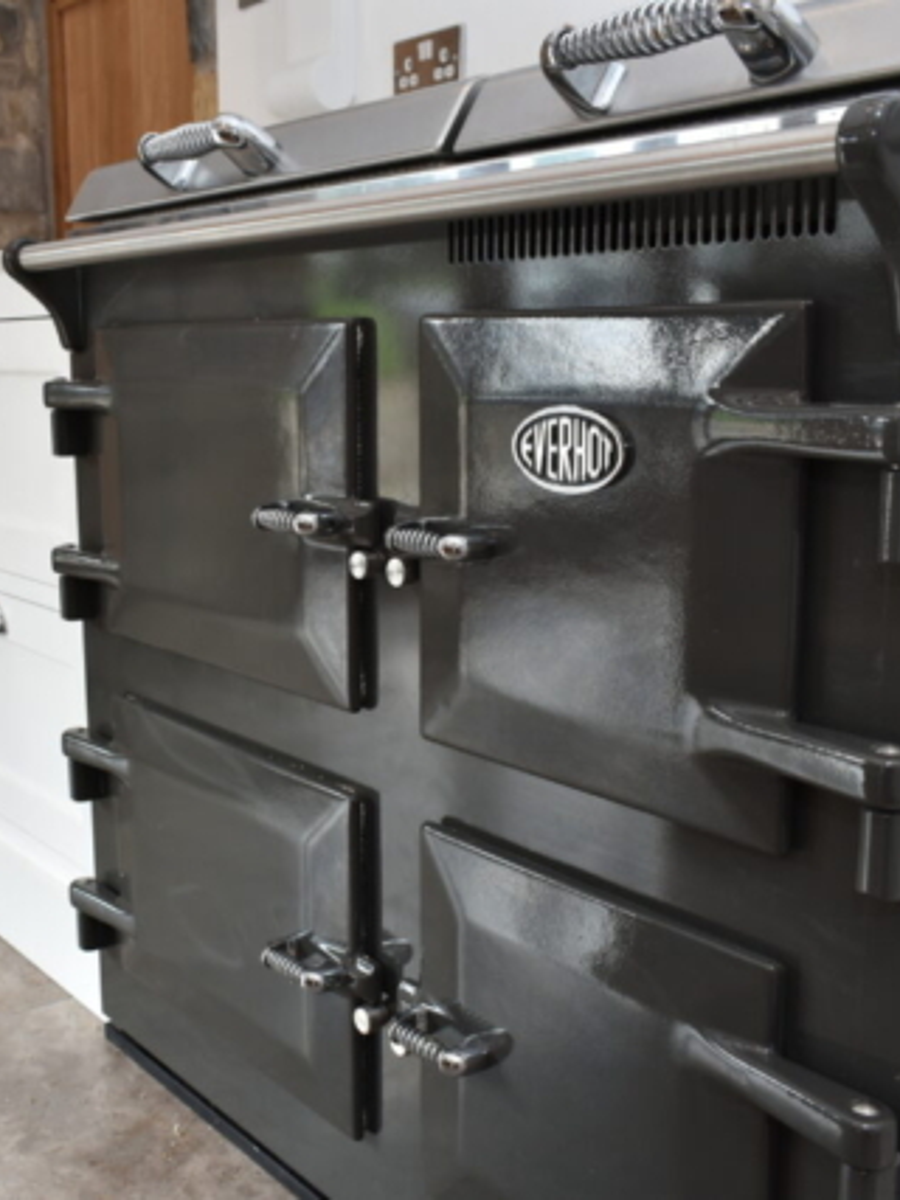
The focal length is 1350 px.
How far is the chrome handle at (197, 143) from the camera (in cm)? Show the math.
Edges: (140, 163), (275, 138)
Real size ≈ 12.0 cm
Size in pixels = √((275 − 140)² + (163 − 138)²) = 137 px
Depth = focal length × real size ÷ size in pixels = 1350 × 12.0 ÷ 137 = 118.2 cm
